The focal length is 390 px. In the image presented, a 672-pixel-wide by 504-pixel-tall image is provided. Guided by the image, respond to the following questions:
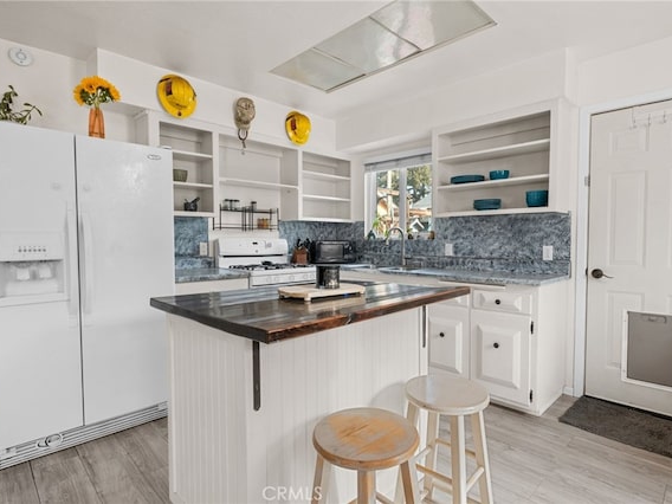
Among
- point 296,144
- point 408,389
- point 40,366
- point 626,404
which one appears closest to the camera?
point 408,389

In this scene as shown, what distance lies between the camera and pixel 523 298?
102 inches

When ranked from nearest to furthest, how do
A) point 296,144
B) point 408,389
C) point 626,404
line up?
point 408,389 → point 626,404 → point 296,144

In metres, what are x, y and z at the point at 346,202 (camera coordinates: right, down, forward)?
(0.12, -0.59, 4.68)

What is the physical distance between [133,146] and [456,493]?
96.7 inches

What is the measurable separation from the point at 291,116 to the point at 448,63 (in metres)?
1.60

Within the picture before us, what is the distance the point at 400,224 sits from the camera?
4298mm

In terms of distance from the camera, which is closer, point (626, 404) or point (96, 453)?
point (96, 453)

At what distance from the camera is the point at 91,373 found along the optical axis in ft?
7.50

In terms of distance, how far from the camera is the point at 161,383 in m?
2.58

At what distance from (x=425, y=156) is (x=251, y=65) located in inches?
76.8

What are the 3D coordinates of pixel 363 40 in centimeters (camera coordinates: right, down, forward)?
(18, -138, 254)

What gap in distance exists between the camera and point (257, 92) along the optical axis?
3.49 meters

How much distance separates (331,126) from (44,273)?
3.03 meters

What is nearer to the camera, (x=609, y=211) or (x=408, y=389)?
(x=408, y=389)

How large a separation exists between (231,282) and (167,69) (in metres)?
1.69

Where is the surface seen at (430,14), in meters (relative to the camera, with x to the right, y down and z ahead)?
(0.54, -1.36, 2.23)

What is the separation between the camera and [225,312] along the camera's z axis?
1287 millimetres

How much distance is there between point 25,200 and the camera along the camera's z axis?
6.68ft

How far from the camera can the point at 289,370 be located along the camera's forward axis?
54.7 inches

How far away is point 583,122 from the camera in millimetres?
2845

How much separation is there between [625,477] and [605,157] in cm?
205
